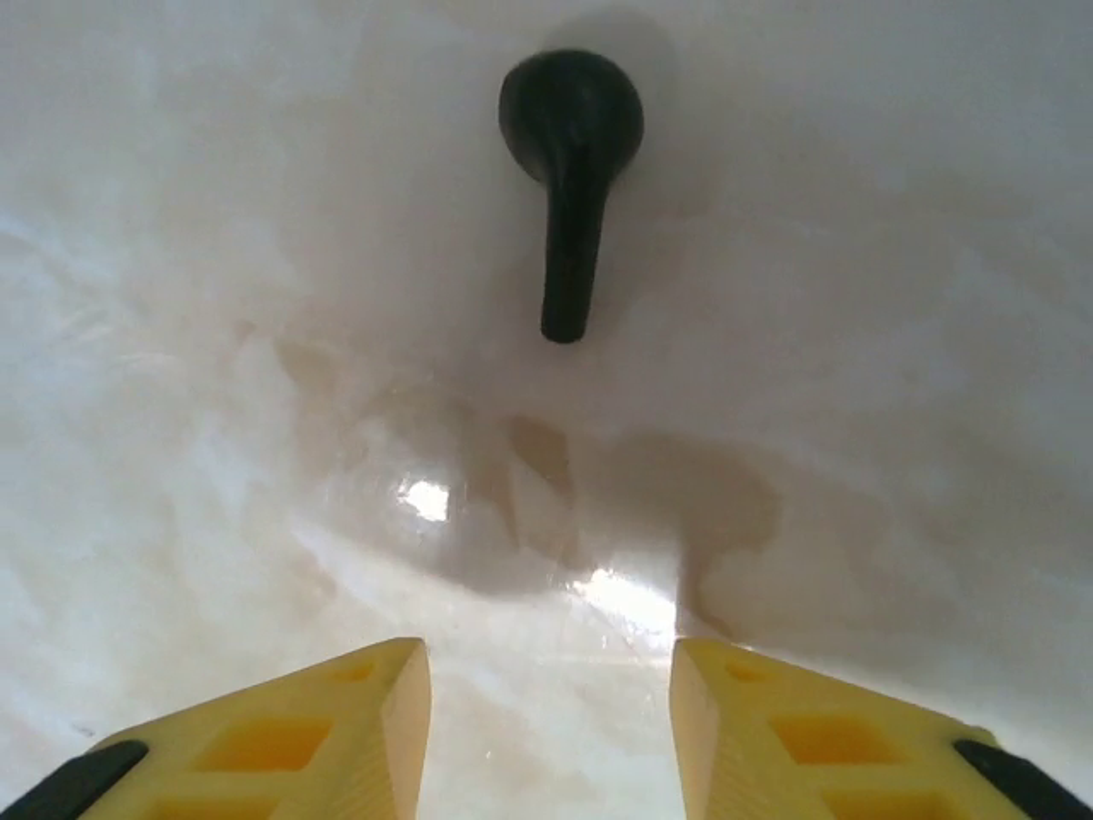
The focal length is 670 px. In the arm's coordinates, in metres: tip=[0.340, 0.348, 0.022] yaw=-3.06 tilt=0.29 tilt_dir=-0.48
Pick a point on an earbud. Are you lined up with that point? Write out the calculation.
Earbud: at (571, 146)
Going straight down, the gripper lands at: (568, 624)
Error right in the image ≈ 0.003 m
Error up in the image ≈ 0.068 m
Image right, in the arm's axes = (cos(yaw), sin(yaw)) = (cos(-3.06), sin(-3.06)) = (-0.997, -0.082)
Image up, in the arm's axes = (-sin(yaw), cos(yaw)) = (0.082, -0.997)
Move = error right × image right + error up × image up = 0.003 × (-0.997, -0.082) + 0.068 × (0.082, -0.997) = (0.003, -0.068) m
New position = tip + move = (0.340, 0.348) + (0.003, -0.068) = (0.343, 0.280) m
Distance to move = √(0.003² + (-0.068)²) = 0.068 m
Lined up (within 0.02 m)? 0.068 ≥ 0.02, so no
